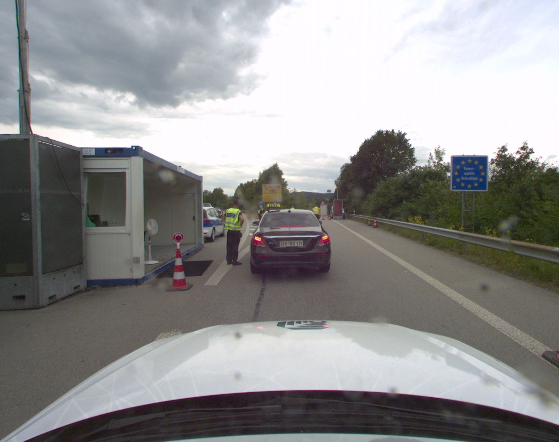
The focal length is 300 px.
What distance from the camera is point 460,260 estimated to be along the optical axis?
8231mm

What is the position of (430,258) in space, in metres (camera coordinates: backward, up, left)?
(-8.69, -1.08, -4.43)

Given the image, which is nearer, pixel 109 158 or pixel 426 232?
pixel 109 158

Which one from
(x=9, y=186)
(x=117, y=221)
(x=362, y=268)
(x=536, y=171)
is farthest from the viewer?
(x=536, y=171)

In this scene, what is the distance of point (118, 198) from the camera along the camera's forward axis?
10.3 m

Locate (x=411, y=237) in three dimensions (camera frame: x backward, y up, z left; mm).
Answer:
(-14424, -801, -6429)

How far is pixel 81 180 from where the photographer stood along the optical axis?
20.4ft

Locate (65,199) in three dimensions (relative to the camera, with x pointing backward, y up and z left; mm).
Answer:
(-5785, 405, 3857)

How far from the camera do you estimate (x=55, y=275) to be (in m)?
5.44

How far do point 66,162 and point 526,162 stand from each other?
16.4 m

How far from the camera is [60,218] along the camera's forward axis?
5585 mm

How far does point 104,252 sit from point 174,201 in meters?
6.06

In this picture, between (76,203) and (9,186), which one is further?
(76,203)

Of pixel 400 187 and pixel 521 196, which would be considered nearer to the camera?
pixel 521 196

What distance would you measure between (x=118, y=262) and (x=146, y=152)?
7.60 ft

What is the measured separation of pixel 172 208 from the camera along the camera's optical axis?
40.4ft

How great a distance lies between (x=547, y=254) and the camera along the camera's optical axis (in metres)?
5.77

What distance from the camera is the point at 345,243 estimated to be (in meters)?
12.6

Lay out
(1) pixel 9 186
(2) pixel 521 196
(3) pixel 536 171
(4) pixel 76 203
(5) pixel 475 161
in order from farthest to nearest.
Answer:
1. (3) pixel 536 171
2. (5) pixel 475 161
3. (2) pixel 521 196
4. (4) pixel 76 203
5. (1) pixel 9 186

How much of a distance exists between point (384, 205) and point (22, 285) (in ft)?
72.8

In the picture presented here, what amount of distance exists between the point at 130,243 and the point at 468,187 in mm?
12659

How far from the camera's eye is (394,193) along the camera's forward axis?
23.1m

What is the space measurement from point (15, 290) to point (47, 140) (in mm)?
2370
